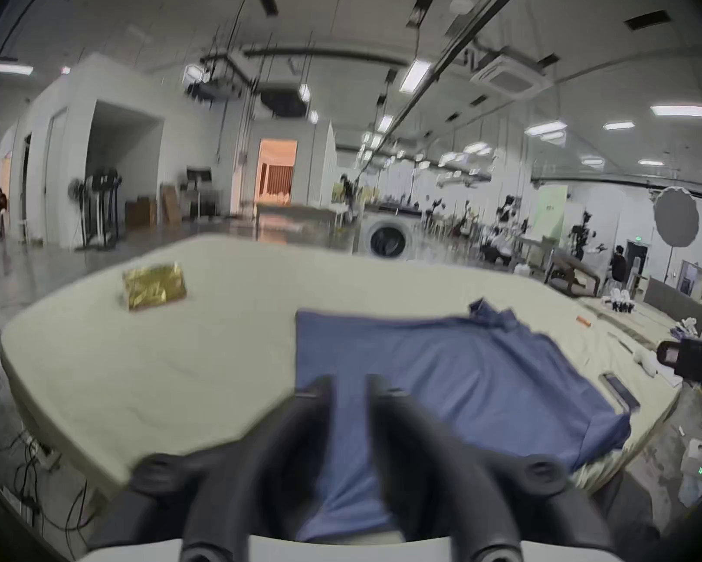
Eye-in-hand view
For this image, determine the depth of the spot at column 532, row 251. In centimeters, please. 511.7
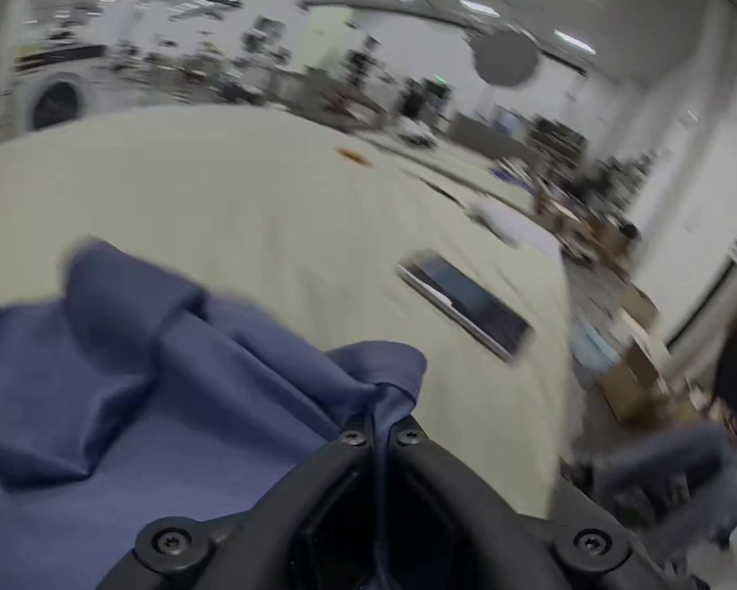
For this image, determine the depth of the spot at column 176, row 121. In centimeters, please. 51.2
